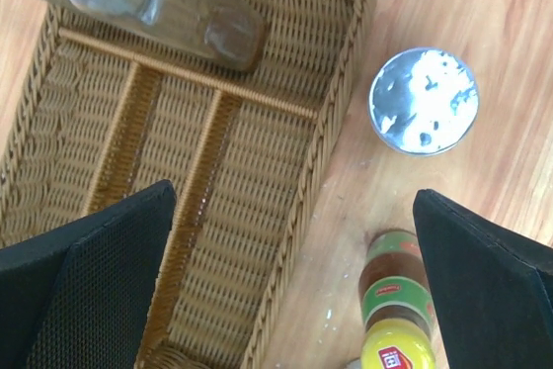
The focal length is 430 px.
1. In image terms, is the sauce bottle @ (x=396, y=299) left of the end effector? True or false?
False.
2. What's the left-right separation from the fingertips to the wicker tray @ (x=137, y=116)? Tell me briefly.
14.8 centimetres to the left or so.
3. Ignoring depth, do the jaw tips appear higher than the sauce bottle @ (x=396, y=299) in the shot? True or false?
True.
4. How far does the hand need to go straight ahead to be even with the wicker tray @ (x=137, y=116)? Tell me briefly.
The wicker tray @ (x=137, y=116): 18.7 centimetres.
